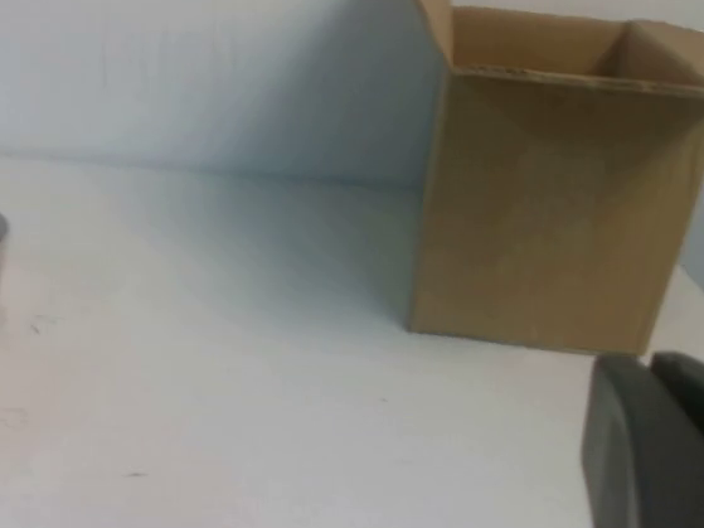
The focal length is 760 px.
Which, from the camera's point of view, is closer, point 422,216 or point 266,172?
point 422,216

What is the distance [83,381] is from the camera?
1.443 ft

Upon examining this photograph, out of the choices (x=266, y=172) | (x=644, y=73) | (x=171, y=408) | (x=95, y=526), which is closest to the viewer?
(x=95, y=526)

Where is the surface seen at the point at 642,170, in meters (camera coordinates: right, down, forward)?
(0.172, -0.055, 0.453)

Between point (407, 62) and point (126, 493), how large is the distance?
46.9cm

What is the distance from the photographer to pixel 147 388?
437 mm

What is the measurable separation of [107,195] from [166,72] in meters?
0.126

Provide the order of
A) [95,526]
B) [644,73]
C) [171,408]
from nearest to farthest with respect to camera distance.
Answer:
[95,526], [171,408], [644,73]

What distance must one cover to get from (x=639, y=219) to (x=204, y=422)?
28.4 centimetres

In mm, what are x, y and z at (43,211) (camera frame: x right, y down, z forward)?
(-261, -45, 648)

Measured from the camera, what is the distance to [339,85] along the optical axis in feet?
2.307

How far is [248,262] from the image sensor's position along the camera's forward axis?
587 millimetres

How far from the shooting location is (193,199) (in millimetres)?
691

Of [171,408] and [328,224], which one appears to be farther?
[328,224]

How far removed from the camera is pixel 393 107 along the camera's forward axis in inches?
28.09

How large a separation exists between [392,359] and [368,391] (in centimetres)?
3.9

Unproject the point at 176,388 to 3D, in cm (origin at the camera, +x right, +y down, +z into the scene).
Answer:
(-10.1, 7.2, 43.9)

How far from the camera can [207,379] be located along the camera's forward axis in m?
0.447

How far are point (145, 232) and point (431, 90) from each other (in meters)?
0.290

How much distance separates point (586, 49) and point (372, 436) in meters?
0.433

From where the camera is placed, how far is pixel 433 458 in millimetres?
398

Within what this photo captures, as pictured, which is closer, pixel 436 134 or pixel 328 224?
pixel 436 134

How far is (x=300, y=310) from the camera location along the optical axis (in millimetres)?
527
